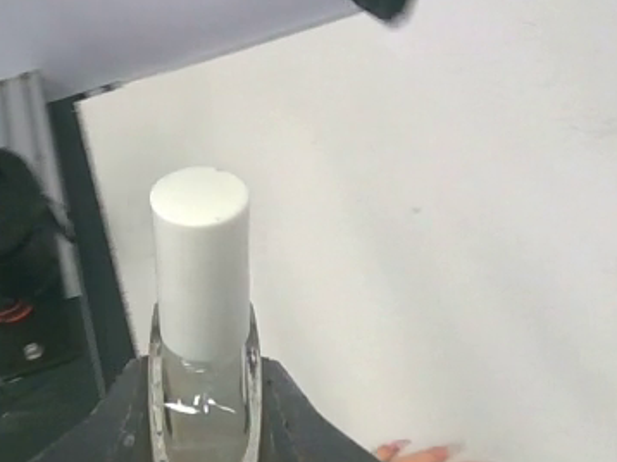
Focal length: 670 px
- What distance is the small bottle at pixel x=205, y=361 from the camera at? Reply in plain English.
- Approximately 12 cm.
- Let me know the length of the white cylindrical cap. Reply in plain English.
- close to 3 cm
